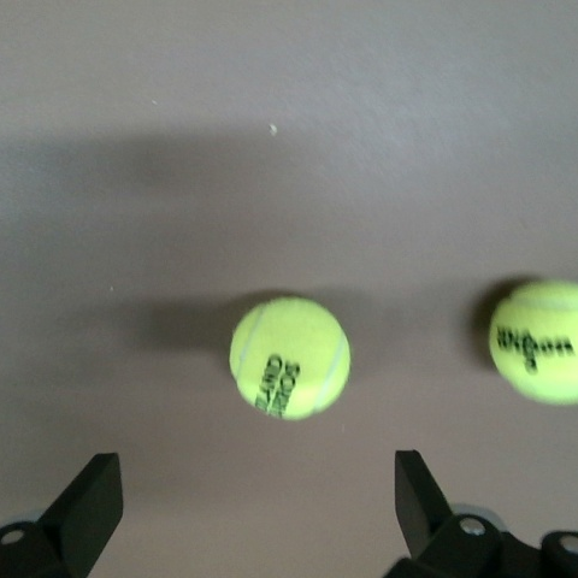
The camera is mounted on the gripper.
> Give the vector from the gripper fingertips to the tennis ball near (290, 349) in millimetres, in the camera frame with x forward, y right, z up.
(71, 11, 30)
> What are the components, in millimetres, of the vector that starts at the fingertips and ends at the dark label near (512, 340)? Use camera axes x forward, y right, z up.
(87, 131, 33)
